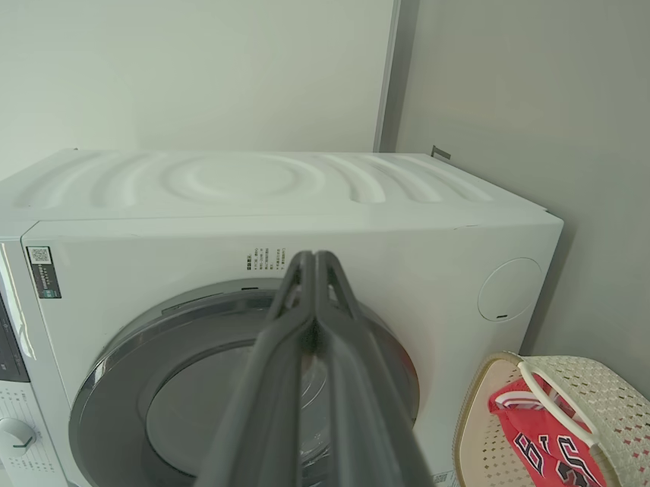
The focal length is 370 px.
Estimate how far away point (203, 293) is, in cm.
41.6
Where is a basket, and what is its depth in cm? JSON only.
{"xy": [633, 440], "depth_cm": 35.7}
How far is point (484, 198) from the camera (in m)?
0.528
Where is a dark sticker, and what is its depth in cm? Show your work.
Location: (39, 252)
Endpoints: (37, 246), (50, 298)
Size in pixels = √((50 - 37)² + (298 - 246)²) = 54 px
True size ≈ 5.8 cm
Distance = focal length × true size / size in pixels = 370 × 5.8 / 54 = 39.7 cm
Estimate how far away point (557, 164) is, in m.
0.530
